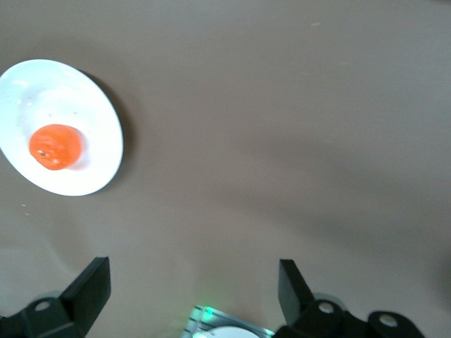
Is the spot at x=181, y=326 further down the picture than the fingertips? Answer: yes
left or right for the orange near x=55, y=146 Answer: left
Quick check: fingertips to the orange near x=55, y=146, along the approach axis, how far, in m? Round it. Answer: approx. 0.29m
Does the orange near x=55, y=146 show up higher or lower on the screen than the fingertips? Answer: higher
